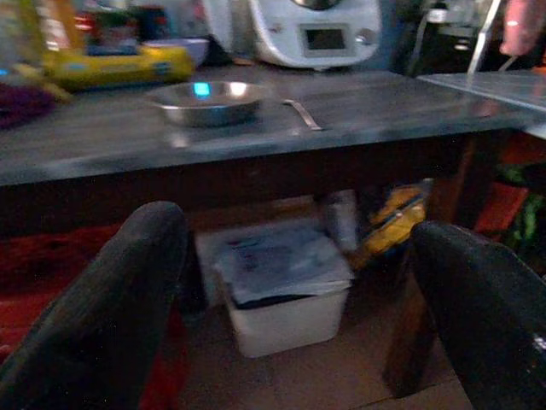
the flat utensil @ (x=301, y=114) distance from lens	46 centimetres
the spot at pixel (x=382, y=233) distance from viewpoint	90 centimetres
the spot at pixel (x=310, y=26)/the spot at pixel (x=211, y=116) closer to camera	The spot at pixel (x=211, y=116)
